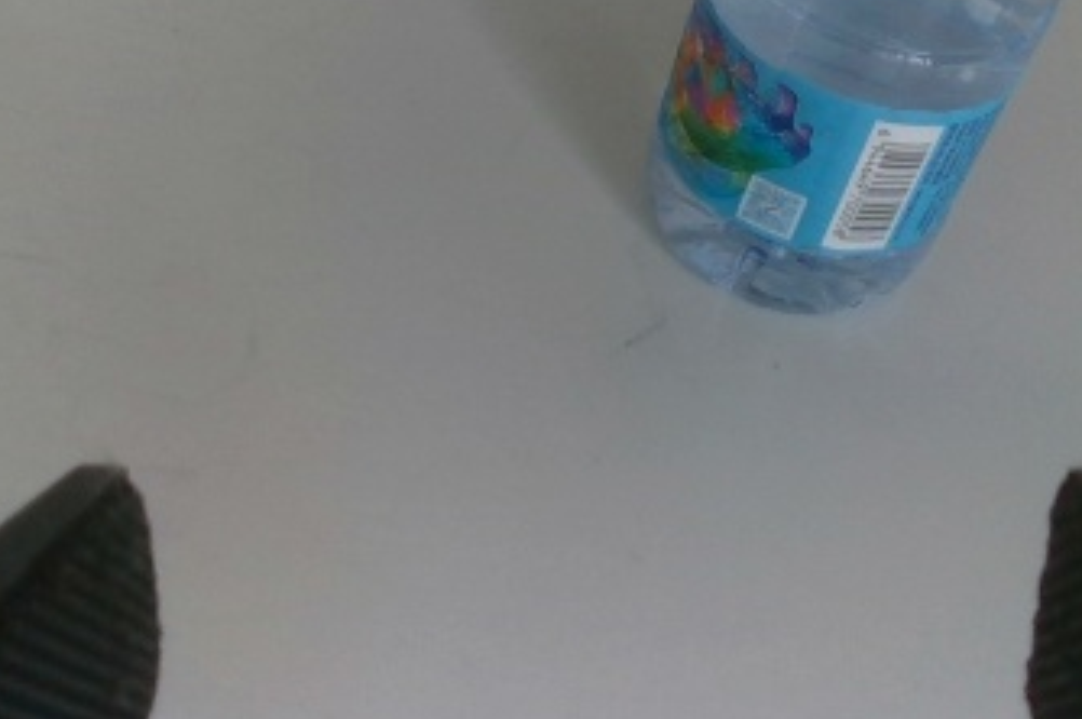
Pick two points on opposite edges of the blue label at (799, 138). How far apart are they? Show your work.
Real size ≈ 5.9 cm
Edge pixels: (670, 90), (952, 195)
Size in the image = sqrt((952 - 670)^2 + (195 - 90)^2) = 301 px
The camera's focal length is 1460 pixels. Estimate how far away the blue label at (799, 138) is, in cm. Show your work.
Distance = focal length * real size / size in the image = 1460 * 5.9 / 301 = 28.6 cm
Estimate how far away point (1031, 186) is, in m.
0.360
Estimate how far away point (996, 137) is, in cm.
37.1
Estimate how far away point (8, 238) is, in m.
0.282
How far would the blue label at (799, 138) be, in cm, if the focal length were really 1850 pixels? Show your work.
Distance = focal length * real size / size in the image = 1850 * 5.9 / 301 = 36.3 cm
